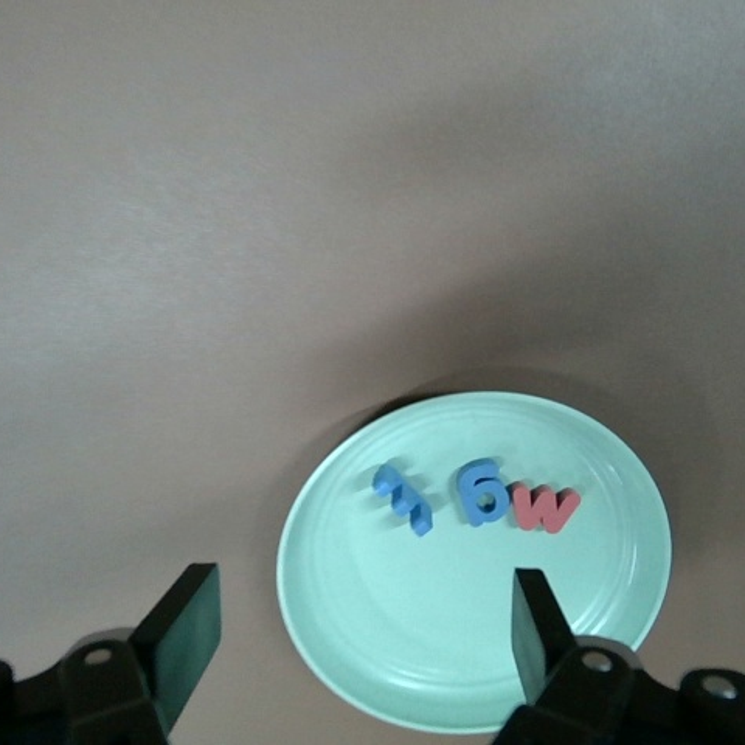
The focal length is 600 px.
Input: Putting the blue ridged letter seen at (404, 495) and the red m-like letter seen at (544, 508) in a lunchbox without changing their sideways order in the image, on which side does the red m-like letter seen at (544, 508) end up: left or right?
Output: right
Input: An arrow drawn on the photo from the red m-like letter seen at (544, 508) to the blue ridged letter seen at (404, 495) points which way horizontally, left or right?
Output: left
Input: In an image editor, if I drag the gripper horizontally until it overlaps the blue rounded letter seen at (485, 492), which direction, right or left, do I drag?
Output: right
